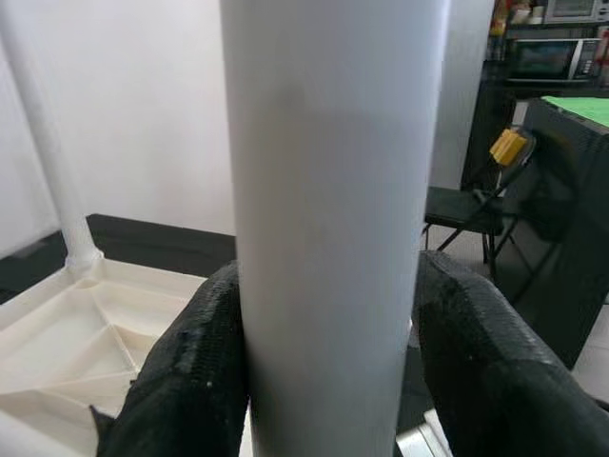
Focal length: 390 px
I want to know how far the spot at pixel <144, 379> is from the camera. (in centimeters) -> ~6 centimeters
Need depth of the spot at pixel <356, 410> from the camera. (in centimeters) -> ~7 centimeters
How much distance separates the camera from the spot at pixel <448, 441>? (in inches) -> ~3 inches
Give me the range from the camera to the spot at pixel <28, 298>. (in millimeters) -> ~459 millimeters
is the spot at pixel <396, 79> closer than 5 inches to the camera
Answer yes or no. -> Yes
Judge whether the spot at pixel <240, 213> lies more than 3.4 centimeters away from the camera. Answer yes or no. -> Yes
